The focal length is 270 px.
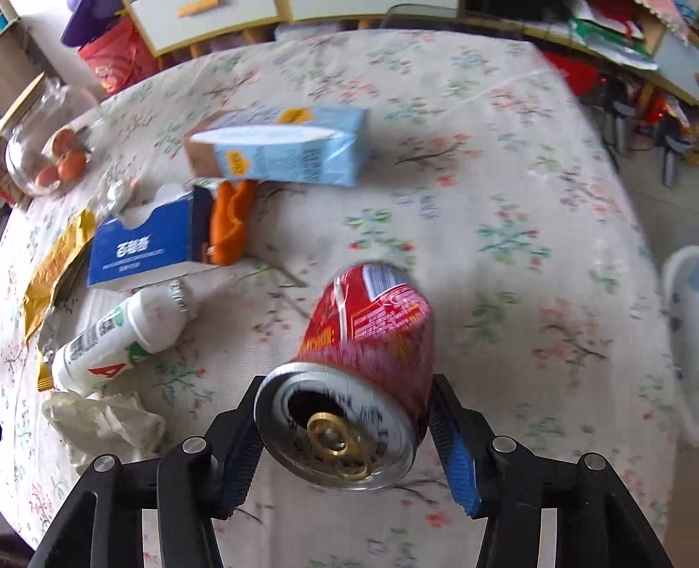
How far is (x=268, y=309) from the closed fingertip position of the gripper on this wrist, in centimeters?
6.4

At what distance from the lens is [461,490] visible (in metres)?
0.068

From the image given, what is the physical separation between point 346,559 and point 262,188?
0.230m

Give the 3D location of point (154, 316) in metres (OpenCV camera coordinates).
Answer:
(-0.100, 0.011, 0.134)

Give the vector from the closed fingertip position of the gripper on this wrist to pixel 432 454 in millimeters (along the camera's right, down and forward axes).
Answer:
(40, 42, 4)

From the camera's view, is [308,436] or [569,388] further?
[569,388]

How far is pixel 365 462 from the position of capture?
85 millimetres

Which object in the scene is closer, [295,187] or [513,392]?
[513,392]

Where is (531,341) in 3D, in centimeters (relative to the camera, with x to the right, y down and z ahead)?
(9.8, 2.5, 14.4)

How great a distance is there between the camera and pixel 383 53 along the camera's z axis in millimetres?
223

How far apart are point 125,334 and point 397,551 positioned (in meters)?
0.184

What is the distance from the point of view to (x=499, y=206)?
16.9cm

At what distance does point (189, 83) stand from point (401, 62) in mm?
220

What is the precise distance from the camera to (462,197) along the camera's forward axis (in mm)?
173

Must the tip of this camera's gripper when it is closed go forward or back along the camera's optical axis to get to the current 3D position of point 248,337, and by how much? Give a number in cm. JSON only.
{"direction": "forward", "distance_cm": 3.1}

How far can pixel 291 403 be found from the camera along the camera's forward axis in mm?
85

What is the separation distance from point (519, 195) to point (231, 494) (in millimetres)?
211

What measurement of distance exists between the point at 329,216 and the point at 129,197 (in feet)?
0.539

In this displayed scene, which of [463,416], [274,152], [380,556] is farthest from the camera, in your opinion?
[274,152]

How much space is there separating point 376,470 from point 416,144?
193 mm

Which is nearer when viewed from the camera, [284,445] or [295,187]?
[284,445]

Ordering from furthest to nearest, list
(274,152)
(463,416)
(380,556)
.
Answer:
(274,152)
(380,556)
(463,416)

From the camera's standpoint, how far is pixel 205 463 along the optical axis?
0.218ft

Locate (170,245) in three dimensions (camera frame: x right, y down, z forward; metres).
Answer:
(-0.107, -0.029, 0.158)

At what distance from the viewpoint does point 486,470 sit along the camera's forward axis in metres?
0.064

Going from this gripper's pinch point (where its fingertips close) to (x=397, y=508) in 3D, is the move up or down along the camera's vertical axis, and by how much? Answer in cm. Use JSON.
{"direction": "down", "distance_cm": 7.1}

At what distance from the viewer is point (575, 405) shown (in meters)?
0.129
